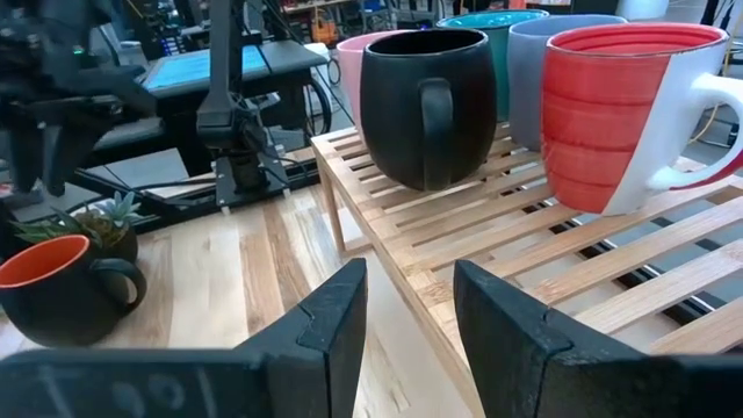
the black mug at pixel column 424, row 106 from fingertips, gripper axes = 2.0 cm to the right, 3.4 cm up, 15.3 cm forward
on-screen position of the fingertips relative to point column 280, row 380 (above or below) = above
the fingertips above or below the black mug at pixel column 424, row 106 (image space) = below
